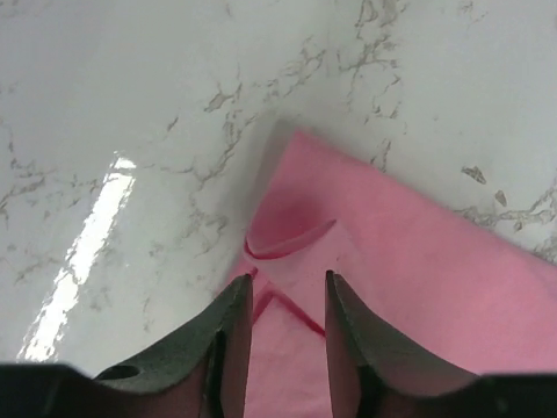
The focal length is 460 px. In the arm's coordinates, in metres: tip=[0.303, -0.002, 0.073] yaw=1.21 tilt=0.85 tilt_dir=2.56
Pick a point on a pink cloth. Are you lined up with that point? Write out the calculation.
Pink cloth: at (492, 309)
Where the gripper would land if lowered vertically: (264, 270)
Offset right in the image ≈ 0.121 m
Offset up in the image ≈ -0.027 m
Image right, in the arm's axes = (cos(yaw), sin(yaw)) = (cos(1.21), sin(1.21)) = (0.353, 0.936)
Image up, in the arm's axes = (-sin(yaw), cos(yaw)) = (-0.936, 0.353)
Move = offset right × image right + offset up × image up = 0.121 × (0.353, 0.936) + (-0.027) × (-0.936, 0.353) = (0.068, 0.104) m
Goal = tip + move = (0.303, -0.002) + (0.068, 0.104) = (0.371, 0.102) m
Distance to move = √(0.068² + 0.104²) = 0.124 m
Lined up (within 0.02 m)? 0.124 ≥ 0.02, so no
